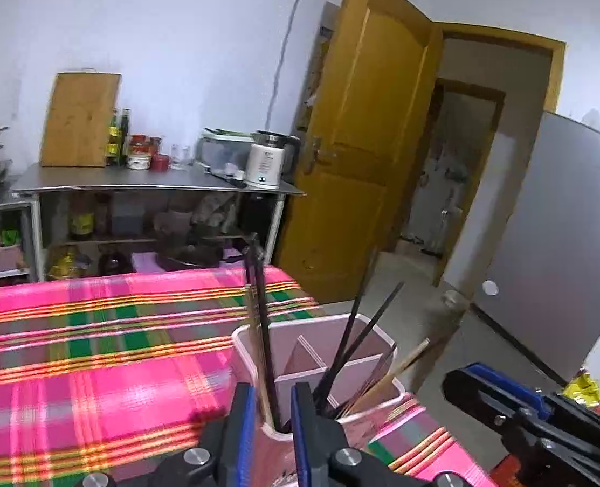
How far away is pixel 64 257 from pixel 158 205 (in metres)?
0.53

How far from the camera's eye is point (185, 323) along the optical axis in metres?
0.47

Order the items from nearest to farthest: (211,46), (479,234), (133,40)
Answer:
1. (133,40)
2. (211,46)
3. (479,234)

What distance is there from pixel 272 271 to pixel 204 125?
1160mm

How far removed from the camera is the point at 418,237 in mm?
3871

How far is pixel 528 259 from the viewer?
36.46 inches

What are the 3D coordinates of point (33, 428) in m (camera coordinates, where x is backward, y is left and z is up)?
(-0.219, 0.278, -0.177)

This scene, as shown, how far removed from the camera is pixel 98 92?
1.17 m

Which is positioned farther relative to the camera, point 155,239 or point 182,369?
point 155,239

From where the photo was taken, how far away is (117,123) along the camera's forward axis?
1.30 metres

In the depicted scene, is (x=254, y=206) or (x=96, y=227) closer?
(x=96, y=227)

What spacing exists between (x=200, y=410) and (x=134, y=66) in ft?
5.05

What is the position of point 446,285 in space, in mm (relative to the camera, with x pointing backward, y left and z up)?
(-3012, -1442, -363)

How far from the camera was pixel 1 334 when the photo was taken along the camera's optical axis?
0.32 meters

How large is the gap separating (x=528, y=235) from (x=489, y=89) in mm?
2304

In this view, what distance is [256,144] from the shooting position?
4.421ft

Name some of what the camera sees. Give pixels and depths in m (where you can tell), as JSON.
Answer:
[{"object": "pink holder", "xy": [323, 356]}, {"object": "door", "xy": [356, 146], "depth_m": 1.700}, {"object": "fridge", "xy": [566, 248]}]

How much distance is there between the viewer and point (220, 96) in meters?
1.55
